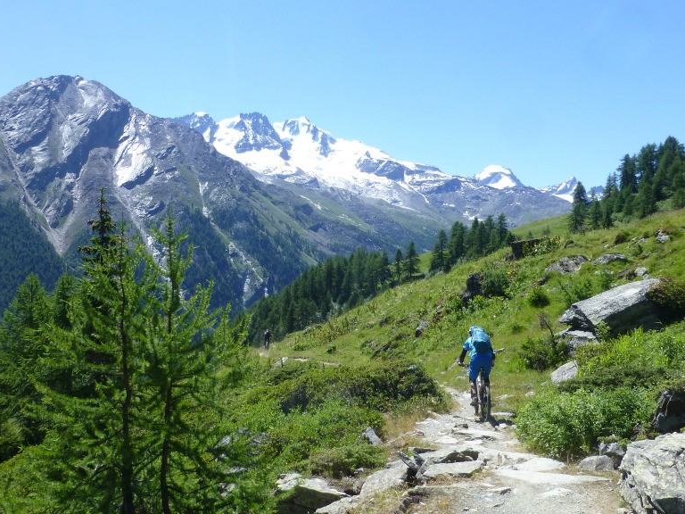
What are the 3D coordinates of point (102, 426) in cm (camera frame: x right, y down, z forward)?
(-341, 240, 660)

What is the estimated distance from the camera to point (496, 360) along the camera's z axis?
60.1ft

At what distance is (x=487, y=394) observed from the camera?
12376mm

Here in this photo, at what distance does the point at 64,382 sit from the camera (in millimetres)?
15835

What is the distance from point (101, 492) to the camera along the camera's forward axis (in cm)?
626

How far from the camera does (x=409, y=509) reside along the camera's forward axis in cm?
682

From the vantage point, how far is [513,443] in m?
10.3

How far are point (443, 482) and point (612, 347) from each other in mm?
8585

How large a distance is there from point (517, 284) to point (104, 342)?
23660 mm

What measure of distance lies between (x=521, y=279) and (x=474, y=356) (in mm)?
15146

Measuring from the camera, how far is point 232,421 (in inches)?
296

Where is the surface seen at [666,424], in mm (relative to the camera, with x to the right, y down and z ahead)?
(5413, 2793, 7542)

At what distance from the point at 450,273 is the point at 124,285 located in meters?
36.2

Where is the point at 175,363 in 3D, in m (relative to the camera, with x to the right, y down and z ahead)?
(-2.36, 1.51, 6.55)

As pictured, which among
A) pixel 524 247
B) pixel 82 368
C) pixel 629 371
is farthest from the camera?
pixel 524 247

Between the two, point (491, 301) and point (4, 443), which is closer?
point (4, 443)

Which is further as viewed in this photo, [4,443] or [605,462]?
[4,443]

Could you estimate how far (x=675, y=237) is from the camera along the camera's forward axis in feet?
67.6

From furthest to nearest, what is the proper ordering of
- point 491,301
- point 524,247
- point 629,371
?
point 524,247, point 491,301, point 629,371

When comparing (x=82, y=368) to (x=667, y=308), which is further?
(x=667, y=308)

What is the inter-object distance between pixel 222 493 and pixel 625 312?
45.1ft

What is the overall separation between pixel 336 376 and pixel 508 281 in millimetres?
14927

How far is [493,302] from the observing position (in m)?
25.7
